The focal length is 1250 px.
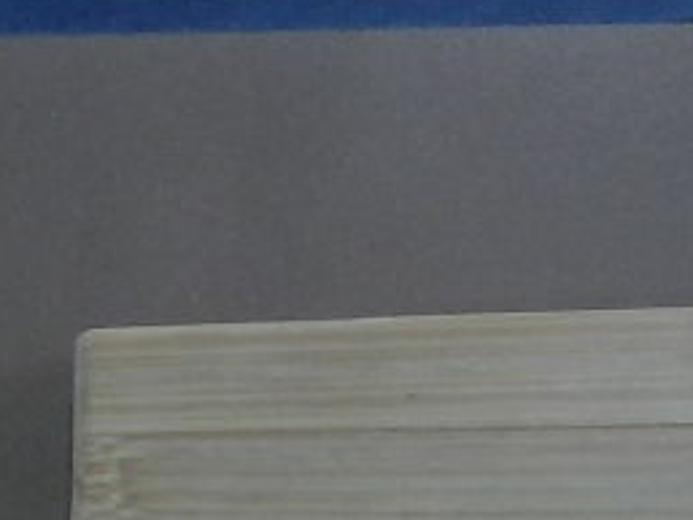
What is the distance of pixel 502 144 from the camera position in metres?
0.243

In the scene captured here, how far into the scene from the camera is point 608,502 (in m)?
0.206

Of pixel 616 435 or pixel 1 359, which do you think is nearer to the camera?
pixel 616 435

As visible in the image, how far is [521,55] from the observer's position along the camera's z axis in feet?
0.811

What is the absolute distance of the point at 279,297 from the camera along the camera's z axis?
9.27 inches

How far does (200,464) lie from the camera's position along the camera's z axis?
0.687 ft

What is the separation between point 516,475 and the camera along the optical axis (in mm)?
207

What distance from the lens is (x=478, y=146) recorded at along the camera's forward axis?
0.242 m

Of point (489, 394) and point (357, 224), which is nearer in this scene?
point (489, 394)

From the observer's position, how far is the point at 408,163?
242mm

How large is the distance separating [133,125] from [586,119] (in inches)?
3.42

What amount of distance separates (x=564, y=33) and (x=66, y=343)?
11.2cm

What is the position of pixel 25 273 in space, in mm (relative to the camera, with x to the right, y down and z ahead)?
(-62, 2, 239)

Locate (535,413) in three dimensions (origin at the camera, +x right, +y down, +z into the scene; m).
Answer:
(0.031, 0.026, 0.211)

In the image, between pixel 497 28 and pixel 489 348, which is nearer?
pixel 489 348

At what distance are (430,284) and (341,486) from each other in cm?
4.6

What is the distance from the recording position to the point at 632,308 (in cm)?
23.3

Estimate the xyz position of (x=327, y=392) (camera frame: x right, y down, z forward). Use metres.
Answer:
(-0.003, 0.023, 0.213)

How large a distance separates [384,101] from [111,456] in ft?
0.286

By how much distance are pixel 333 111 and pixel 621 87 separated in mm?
54

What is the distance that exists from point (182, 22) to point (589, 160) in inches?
3.30
